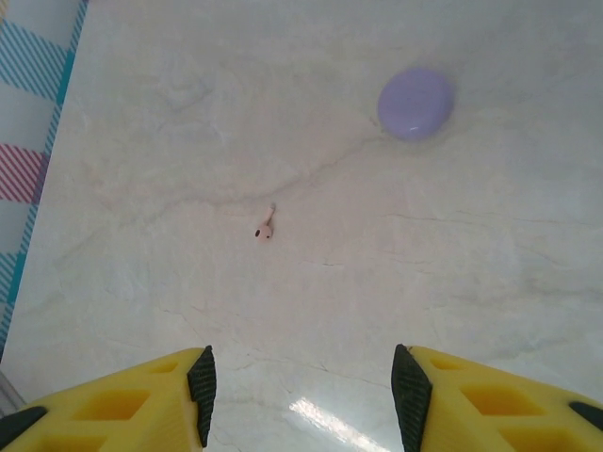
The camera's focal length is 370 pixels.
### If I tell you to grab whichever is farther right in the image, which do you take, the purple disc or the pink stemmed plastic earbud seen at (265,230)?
The purple disc

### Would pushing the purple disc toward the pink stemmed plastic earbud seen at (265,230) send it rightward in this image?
No

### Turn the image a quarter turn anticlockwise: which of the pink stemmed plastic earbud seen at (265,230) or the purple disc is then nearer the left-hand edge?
The purple disc

